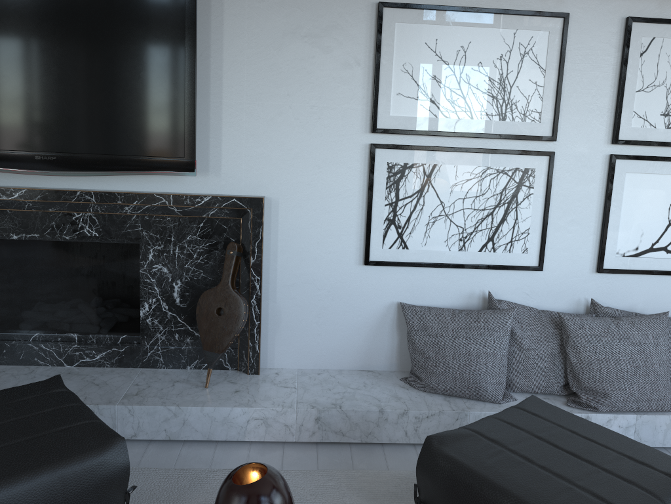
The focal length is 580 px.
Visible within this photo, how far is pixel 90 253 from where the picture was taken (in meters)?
2.47

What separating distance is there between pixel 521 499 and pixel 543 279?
4.52ft

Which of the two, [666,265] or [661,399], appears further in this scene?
[666,265]

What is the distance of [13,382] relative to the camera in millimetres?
2325

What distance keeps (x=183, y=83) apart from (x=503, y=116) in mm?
1315

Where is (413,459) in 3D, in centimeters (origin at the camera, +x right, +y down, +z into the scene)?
(29, 86, 218)

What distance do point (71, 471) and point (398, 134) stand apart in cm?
168

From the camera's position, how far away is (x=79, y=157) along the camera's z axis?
2272mm

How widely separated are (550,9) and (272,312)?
5.67 feet

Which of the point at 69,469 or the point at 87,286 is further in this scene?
the point at 87,286

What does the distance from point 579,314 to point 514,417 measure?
3.15 feet

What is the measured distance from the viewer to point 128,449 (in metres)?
2.16

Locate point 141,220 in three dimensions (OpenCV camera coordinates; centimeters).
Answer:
(-81, -4, 242)

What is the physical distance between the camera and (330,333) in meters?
2.57

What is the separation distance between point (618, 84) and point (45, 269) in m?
2.56

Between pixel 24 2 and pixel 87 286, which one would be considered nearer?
pixel 24 2

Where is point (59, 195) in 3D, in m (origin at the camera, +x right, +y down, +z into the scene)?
(-1.11, -0.13, 2.34)

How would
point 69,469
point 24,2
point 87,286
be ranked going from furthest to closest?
point 87,286 > point 24,2 > point 69,469

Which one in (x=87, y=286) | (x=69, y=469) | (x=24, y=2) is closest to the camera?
(x=69, y=469)

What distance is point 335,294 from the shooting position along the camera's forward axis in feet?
8.35

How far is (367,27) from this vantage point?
7.78 ft

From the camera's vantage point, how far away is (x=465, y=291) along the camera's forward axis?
8.44ft

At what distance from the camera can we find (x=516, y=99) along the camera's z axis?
243 cm
